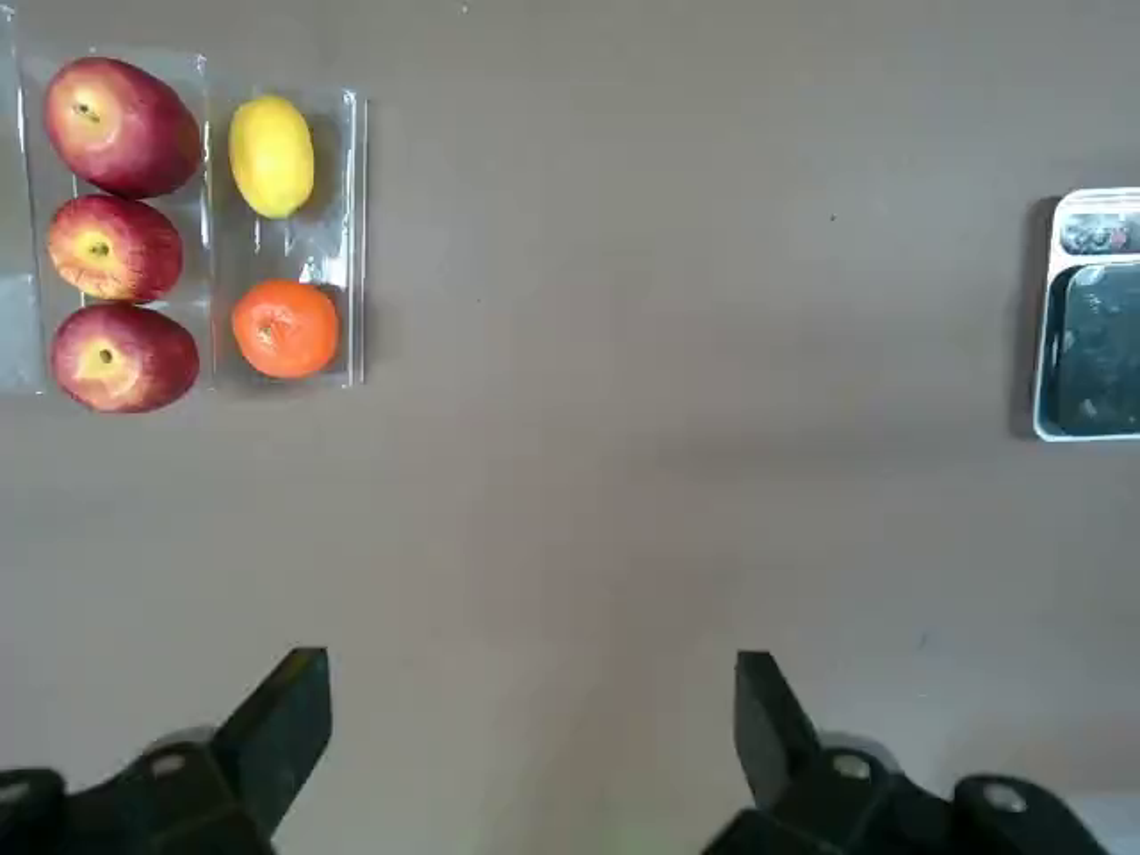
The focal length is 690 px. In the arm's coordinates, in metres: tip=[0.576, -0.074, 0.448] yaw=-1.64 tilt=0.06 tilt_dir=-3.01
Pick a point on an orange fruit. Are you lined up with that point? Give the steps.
Orange fruit: pixel (287, 328)
Going straight down, the gripper lands at: (566, 403)
Offset right in the picture ≈ -0.200 m
Offset up in the picture ≈ 0.066 m
Picture right, in the arm's axes = (cos(yaw), sin(yaw)) = (cos(-1.64), sin(-1.64)) = (-0.069, -0.998)
Picture up, in the arm's axes = (-sin(yaw), cos(yaw)) = (0.998, -0.069)
Move = offset right × picture right + offset up × picture up = -0.200 × (-0.069, -0.998) + 0.066 × (0.998, -0.069) = (0.080, 0.195) m
Goal = tip + move = (0.576, -0.074) + (0.080, 0.195) = (0.656, 0.121) m
Distance to move = √(0.080² + 0.195²) = 0.211 m
Lined up (within 0.02 m)? 0.211 ≥ 0.02, so no
